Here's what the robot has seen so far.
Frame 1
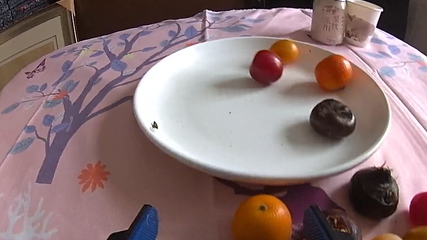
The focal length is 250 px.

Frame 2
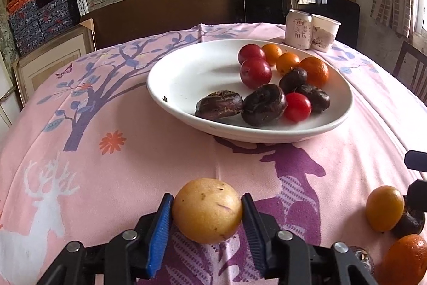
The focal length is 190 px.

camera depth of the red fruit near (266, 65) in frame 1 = 0.268 m
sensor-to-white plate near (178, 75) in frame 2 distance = 0.251 m
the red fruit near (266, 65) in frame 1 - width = 0.038 m
